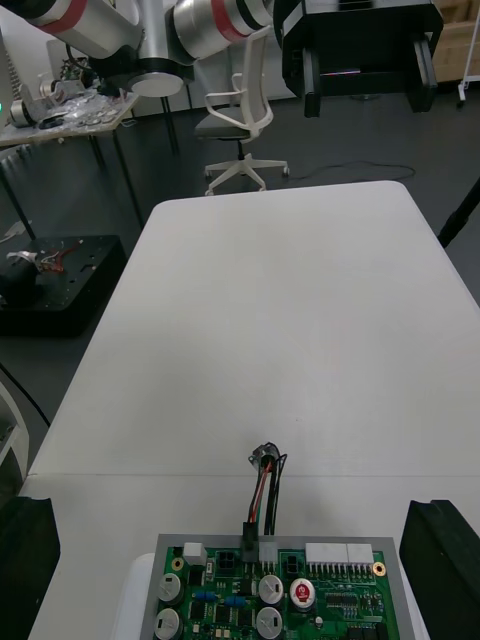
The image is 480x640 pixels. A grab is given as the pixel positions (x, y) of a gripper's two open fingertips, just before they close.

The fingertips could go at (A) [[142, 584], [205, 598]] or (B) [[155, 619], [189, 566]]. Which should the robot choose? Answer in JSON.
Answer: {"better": "A", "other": "blocked"}

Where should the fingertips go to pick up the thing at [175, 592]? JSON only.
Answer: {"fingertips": [[147, 590], [200, 590]]}

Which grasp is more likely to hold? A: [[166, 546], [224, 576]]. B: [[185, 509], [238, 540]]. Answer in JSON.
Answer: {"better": "A", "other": "misses"}

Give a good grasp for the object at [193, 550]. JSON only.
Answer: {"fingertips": [[196, 525], [197, 590]]}

